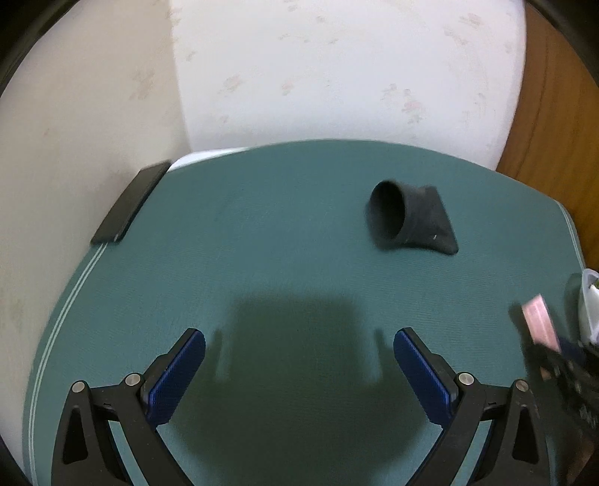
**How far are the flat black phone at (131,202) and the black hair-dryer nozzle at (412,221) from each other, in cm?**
33.0 cm.

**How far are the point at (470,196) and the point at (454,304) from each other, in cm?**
13.6 cm.

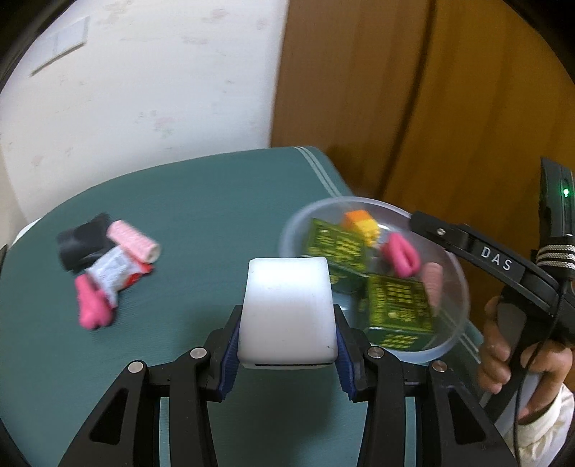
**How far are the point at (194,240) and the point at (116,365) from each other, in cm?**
16.7 cm.

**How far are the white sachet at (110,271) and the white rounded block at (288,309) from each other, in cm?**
19.9 cm.

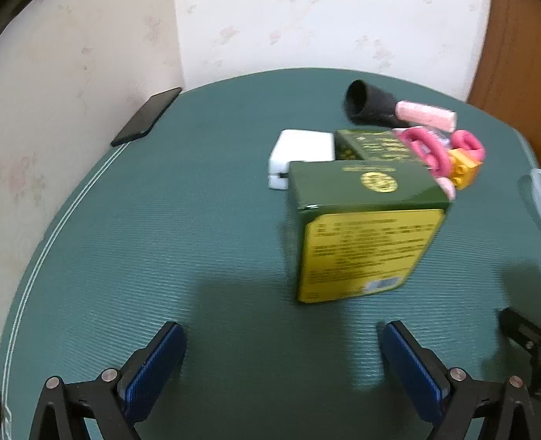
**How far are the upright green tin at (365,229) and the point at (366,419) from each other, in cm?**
8.9 cm.

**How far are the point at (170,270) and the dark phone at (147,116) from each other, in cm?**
27.8 cm.

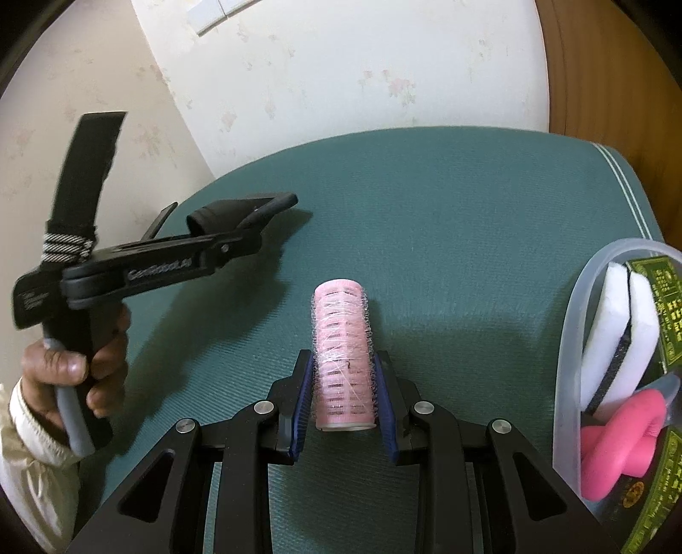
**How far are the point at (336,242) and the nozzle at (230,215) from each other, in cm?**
8.5 cm.

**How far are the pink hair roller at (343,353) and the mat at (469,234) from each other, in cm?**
12.0 cm.

